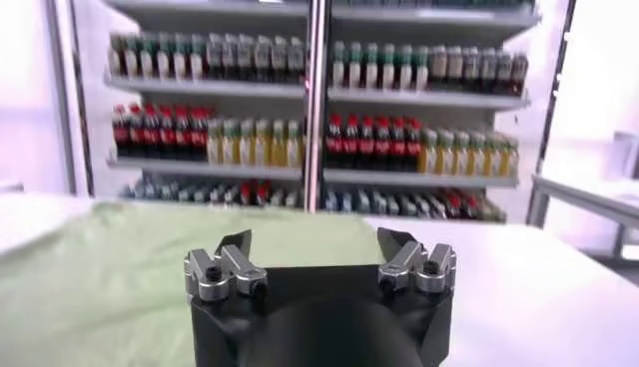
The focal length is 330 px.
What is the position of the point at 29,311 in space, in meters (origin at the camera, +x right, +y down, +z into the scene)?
(-0.229, 0.097, 0.257)

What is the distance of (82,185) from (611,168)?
305.4 centimetres

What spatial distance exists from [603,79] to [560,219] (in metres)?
0.878

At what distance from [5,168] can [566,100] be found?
3459 millimetres

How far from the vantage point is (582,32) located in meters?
1.877

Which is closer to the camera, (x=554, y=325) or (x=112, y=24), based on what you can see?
(x=554, y=325)

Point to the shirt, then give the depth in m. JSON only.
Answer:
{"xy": [120, 269], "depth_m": 0.313}

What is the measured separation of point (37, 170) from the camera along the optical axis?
2.046 m

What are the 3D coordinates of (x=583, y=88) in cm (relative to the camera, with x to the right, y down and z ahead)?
(155.6, -59.4, 196.2)

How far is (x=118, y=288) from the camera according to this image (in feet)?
0.950

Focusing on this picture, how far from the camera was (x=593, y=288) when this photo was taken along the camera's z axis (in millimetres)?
349

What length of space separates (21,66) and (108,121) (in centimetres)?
85.4

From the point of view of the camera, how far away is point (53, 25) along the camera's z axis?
138.7 centimetres

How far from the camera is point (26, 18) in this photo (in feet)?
6.081

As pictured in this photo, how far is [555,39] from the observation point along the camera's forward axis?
171.4cm

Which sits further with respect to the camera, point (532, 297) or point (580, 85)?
point (580, 85)

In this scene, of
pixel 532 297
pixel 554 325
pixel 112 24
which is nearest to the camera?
pixel 554 325

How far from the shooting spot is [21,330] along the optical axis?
240 millimetres
